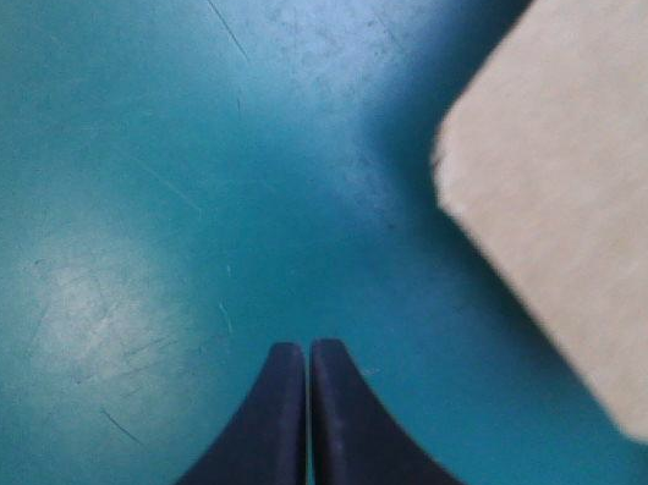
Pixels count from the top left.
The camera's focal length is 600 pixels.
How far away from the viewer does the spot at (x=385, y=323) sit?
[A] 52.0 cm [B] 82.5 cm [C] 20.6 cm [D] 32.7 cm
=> [C]
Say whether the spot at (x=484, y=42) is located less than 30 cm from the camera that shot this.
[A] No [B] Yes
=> [B]
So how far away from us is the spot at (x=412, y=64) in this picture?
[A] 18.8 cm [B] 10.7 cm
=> [A]
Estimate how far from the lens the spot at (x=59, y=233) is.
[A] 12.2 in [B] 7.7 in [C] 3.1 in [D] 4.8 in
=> [B]
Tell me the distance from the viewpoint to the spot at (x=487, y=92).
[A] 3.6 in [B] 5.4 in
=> [B]
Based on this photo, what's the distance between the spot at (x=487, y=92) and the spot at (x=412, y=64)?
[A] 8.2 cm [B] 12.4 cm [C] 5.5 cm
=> [C]
